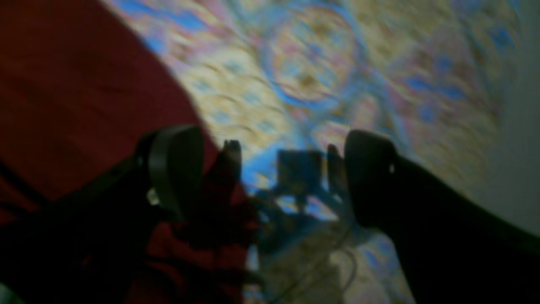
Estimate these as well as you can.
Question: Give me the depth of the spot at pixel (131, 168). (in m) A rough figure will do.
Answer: 0.07 metres or so.

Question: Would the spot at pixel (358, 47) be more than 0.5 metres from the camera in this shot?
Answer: nope

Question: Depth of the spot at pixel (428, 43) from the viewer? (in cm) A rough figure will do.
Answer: It's about 20 centimetres away.

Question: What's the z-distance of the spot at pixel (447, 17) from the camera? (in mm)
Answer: About 200 millimetres.

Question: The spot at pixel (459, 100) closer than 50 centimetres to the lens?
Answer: yep

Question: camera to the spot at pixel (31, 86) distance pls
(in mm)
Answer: Looks like 158 millimetres.

